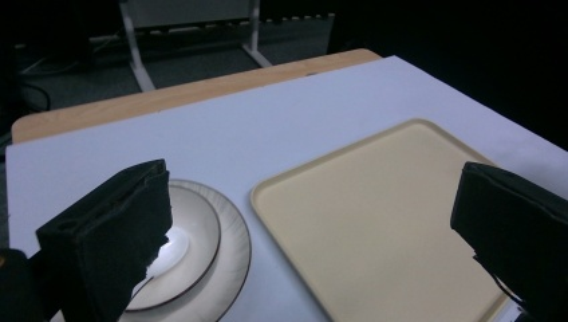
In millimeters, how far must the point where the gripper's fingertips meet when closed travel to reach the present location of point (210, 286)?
205

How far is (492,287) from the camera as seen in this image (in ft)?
1.051

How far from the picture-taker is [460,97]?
2.081ft

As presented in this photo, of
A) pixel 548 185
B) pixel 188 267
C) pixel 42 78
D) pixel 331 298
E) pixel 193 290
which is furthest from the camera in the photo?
pixel 42 78

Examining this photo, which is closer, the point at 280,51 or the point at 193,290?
the point at 193,290

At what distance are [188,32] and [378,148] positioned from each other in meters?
2.137

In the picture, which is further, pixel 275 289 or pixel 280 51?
pixel 280 51

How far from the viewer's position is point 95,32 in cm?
168.0

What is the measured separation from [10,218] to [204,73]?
5.253ft

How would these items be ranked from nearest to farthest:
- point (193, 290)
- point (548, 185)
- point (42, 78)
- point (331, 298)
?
point (193, 290)
point (331, 298)
point (548, 185)
point (42, 78)

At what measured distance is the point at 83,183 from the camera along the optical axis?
35.8 cm

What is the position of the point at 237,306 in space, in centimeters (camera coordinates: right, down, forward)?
(-4.4, 13.9, 27.7)

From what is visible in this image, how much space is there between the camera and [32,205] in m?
0.328

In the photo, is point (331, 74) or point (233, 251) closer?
point (233, 251)

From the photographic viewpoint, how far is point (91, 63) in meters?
1.584

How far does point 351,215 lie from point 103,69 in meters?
1.879

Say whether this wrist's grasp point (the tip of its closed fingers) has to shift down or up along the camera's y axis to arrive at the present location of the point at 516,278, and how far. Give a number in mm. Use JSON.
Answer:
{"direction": "down", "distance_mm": 21}

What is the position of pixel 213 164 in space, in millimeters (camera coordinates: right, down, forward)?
(-98, 4, 406)

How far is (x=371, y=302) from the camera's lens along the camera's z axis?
0.961ft

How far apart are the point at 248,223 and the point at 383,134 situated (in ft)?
0.923

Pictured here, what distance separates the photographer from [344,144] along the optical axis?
1.546 feet

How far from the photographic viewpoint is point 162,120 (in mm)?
461

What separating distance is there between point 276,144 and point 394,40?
3.628 feet

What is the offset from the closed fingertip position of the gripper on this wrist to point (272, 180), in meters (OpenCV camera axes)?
(-0.025, 0.018, 0.272)

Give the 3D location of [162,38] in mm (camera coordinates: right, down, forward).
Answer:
(-867, -878, 2066)

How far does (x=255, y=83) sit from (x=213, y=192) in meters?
0.334

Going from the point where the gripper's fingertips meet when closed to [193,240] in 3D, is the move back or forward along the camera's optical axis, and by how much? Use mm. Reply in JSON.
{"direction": "forward", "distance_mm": 163}
